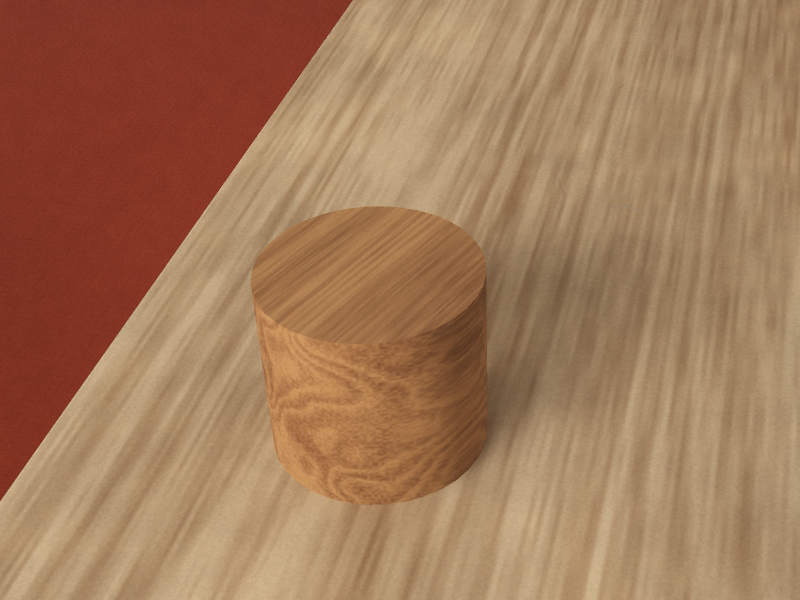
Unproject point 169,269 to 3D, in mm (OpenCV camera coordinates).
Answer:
(-64, -9, 360)

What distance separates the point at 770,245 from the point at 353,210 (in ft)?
0.418

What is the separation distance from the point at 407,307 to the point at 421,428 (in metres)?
0.027

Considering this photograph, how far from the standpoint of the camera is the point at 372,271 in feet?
0.906

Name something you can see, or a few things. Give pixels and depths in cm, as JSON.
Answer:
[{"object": "cylinder", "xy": [374, 352], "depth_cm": 25.8}]

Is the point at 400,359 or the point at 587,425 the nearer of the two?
the point at 400,359

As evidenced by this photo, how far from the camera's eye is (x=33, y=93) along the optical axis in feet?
6.736

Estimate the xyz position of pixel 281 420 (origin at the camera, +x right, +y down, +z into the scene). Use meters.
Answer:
(-0.026, 0.026, 0.283)

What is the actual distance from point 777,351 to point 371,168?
0.140m

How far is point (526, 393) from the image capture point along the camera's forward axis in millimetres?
311

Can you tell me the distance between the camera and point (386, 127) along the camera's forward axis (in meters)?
0.418

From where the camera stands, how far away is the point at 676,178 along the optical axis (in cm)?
38.5

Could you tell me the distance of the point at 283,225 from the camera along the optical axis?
375 mm

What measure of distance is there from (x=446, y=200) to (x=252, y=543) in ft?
0.461

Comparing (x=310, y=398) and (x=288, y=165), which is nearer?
(x=310, y=398)

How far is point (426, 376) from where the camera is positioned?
265 mm

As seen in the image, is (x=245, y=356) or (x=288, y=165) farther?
(x=288, y=165)

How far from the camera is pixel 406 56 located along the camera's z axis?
1.505ft
